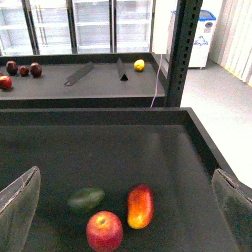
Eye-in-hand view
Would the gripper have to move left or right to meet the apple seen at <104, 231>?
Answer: Left!
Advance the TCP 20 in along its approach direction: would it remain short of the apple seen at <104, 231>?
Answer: Nope.
